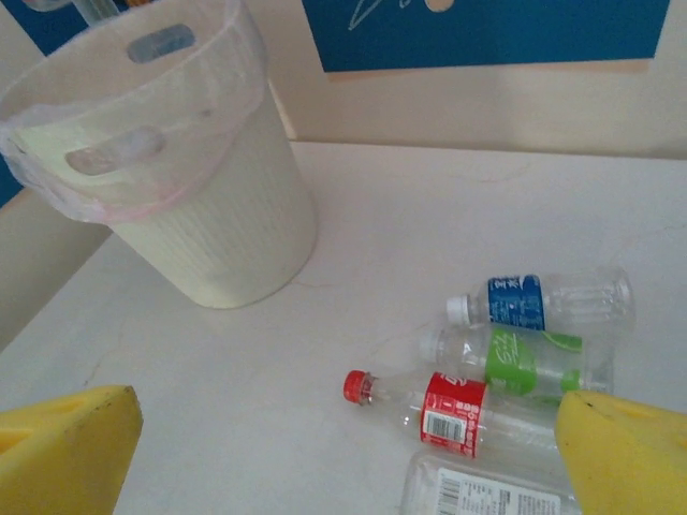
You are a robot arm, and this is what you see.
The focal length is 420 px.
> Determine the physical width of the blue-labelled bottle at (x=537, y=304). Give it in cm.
5.2 cm.
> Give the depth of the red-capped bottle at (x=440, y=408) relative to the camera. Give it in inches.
13.6 in.
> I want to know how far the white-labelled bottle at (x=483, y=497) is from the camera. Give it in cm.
30.6 cm.
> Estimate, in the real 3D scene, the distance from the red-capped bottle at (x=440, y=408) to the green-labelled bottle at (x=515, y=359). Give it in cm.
7.7 cm.
